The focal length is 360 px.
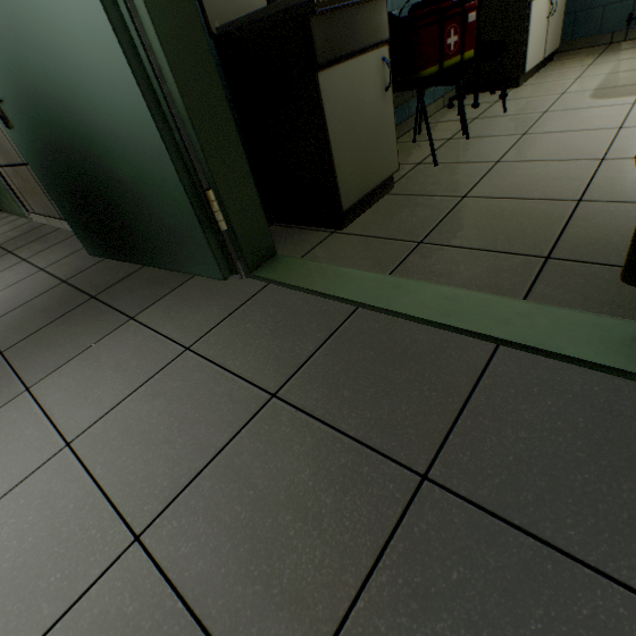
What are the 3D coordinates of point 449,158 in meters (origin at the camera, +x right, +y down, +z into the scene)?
(0.87, -1.06, 2.46)

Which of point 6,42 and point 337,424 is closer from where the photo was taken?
point 337,424

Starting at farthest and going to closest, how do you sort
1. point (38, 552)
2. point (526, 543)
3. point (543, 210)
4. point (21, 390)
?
point (543, 210) > point (21, 390) > point (38, 552) > point (526, 543)

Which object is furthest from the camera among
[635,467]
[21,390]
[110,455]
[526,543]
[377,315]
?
[21,390]

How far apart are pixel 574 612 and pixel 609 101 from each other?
323cm

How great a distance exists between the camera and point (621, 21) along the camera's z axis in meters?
3.95

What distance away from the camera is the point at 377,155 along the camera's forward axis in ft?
6.51

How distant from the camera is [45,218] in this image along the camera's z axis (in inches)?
143

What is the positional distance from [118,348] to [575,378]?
5.40ft

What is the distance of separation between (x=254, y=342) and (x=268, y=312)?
180 mm

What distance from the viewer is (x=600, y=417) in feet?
2.85

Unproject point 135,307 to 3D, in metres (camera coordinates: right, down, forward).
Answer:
(-0.93, -0.06, 1.82)

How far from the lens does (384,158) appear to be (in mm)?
2041

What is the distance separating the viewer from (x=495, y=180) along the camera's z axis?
6.63ft

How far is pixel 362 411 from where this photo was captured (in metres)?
1.02

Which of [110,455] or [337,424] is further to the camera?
[110,455]

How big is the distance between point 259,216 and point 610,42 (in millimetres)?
4880

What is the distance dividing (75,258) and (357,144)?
7.26ft

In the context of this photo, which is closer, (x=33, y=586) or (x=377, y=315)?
(x=33, y=586)

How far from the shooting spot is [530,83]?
355cm

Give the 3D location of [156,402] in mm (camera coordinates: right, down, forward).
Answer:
(-561, 292, 1235)

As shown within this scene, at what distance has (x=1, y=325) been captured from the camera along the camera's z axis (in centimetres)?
202

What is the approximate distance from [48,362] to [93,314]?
0.36 metres
